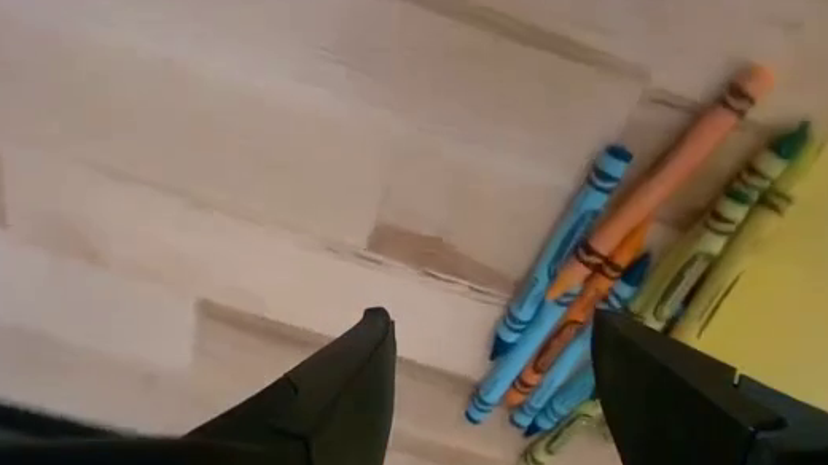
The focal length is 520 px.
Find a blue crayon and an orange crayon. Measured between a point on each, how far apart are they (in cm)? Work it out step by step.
Blue crayon: pixel (610, 164), depth ~ 16.1 cm
Orange crayon: pixel (749, 88), depth ~ 14.9 cm
Difference in the image plane ~ 4.2 cm
Depth difference = 16.1 - 14.9 = 1.2 cm
Total distance = sqrt(difference in the image plane**2 + depth difference**2) = sqrt(4.2**2 + 1.2**2) = 4.4 cm
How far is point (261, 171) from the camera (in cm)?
17.1
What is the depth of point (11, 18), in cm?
15.0
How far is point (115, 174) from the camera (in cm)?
17.5
